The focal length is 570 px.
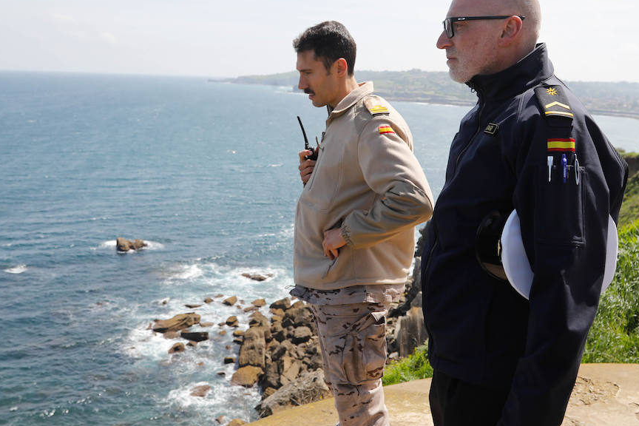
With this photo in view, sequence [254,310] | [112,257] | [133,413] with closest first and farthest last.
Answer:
1. [133,413]
2. [254,310]
3. [112,257]

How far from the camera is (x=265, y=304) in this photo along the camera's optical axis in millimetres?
25538

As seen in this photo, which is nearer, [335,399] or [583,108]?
[583,108]

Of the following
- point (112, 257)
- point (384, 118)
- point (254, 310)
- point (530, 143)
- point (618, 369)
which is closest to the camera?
point (530, 143)

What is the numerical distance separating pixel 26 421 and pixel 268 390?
7.26 metres

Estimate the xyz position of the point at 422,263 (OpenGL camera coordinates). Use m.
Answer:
(0.41, -0.20, -2.23)

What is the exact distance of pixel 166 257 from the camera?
105 feet

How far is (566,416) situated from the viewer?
4305 mm

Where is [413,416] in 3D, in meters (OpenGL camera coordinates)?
(0.74, -1.59, -4.45)

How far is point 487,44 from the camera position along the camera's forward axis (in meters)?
2.07

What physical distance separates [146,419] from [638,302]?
15.1 meters

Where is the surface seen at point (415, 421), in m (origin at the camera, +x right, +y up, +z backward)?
(0.74, -1.60, -4.36)

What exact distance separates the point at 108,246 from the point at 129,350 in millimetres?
13538

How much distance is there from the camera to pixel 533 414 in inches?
65.3

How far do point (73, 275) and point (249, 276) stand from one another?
8800mm

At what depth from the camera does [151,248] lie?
3363 cm

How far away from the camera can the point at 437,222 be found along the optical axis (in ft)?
6.82

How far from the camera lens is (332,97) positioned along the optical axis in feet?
10.5

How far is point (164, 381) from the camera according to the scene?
1958 cm

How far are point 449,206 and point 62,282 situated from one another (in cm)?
2921

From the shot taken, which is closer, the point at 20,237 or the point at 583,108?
the point at 583,108

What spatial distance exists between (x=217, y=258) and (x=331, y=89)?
29.8 metres

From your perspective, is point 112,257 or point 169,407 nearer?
point 169,407
